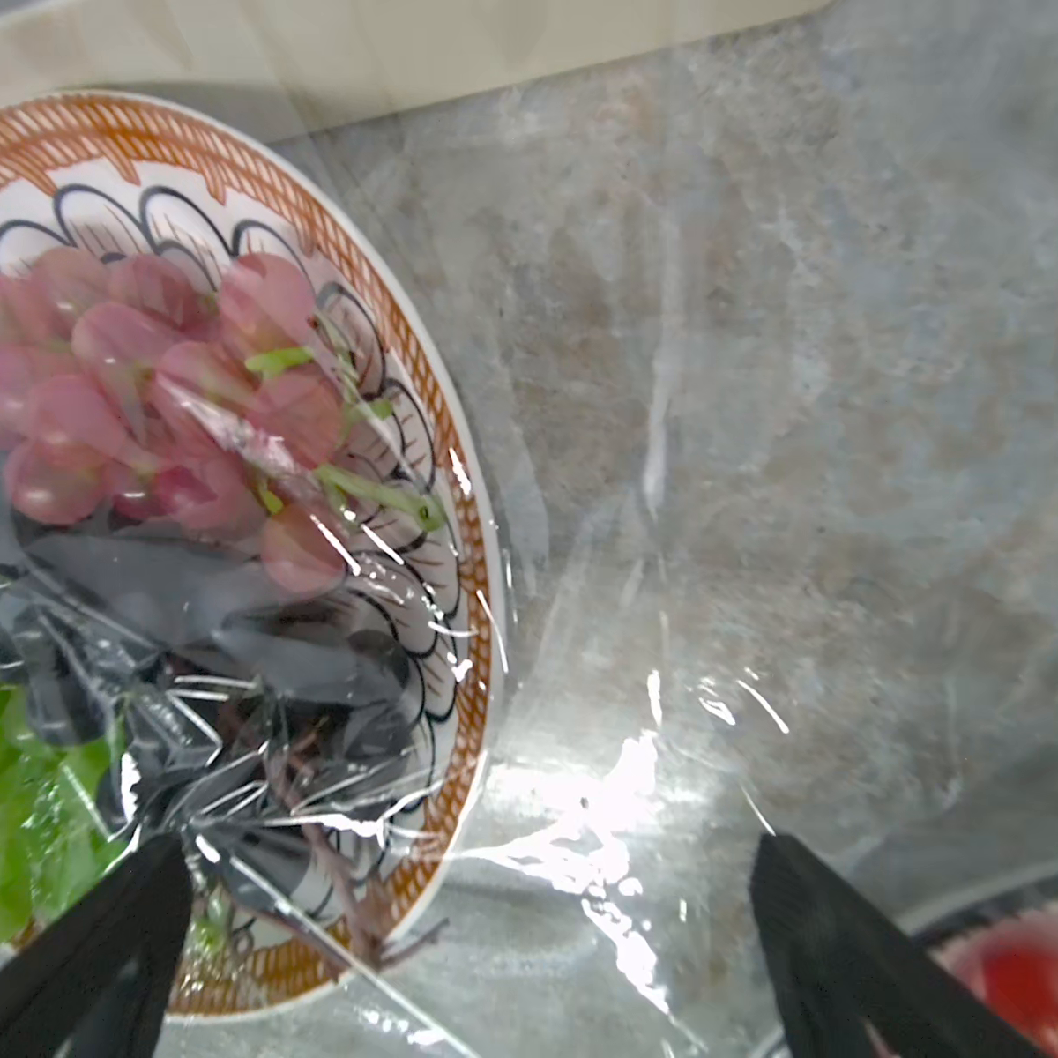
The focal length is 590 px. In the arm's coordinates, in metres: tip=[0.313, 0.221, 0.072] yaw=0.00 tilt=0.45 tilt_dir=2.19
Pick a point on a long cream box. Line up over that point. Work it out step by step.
Long cream box: at (286, 68)
Spot straight below the gripper: (549, 718)
Error right in the image ≈ -0.071 m
Error up in the image ≈ 0.156 m
Image right, in the arm's axes = (cos(yaw), sin(yaw)) = (cos(0.00), sin(0.00)) = (1.000, 0.000)
Image up, in the arm's axes = (-sin(yaw), cos(yaw)) = (0.000, 1.000)
Move = error right × image right + error up × image up = -0.071 × (1.000, 0.000) + 0.156 × (0.000, 1.000) = (-0.071, 0.156) m
New position = tip + move = (0.313, 0.221) + (-0.071, 0.156) = (0.242, 0.377) m
Length of the move = √((-0.071)² + 0.156²) = 0.171 m
Lined up already (within 0.02 m)? 0.171 ≥ 0.02, so no
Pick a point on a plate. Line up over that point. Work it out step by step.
Plate: at (115, 174)
Spot straight below the gripper: (549, 718)
Error right in the image ≈ -0.102 m
Error up in the image ≈ 0.125 m
Image right, in the arm's axes = (cos(yaw), sin(yaw)) = (cos(0.00), sin(0.00)) = (1.000, 0.000)
Image up, in the arm's axes = (-sin(yaw), cos(yaw)) = (0.000, 1.000)
Move = error right × image right + error up × image up = -0.102 × (1.000, 0.000) + 0.125 × (0.000, 1.000) = (-0.102, 0.125) m
New position = tip + move = (0.313, 0.221) + (-0.102, 0.125) = (0.211, 0.346) m
Length of the move = √((-0.102)² + 0.125²) = 0.161 m
Lined up already (within 0.02 m)? 0.161 ≥ 0.02, so no
